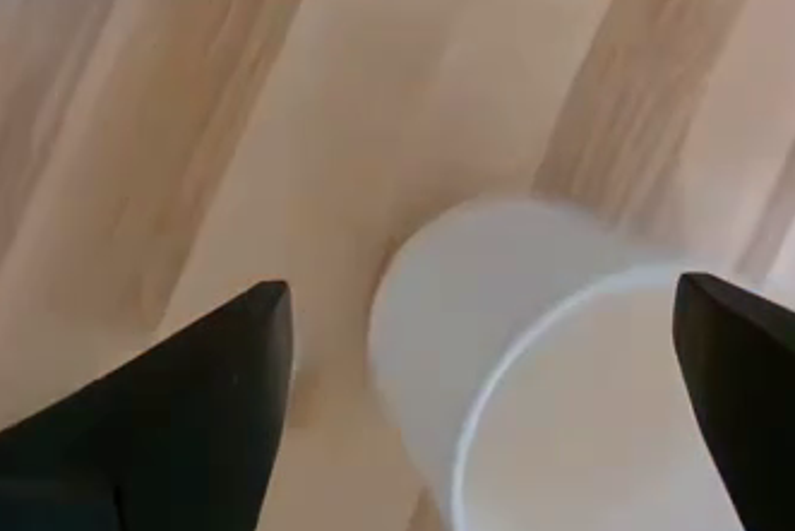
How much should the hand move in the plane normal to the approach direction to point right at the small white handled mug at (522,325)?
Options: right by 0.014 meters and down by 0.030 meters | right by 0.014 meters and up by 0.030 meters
right by 0.014 meters and down by 0.030 meters

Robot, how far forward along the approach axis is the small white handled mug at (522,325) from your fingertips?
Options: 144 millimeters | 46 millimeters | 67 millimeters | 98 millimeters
46 millimeters

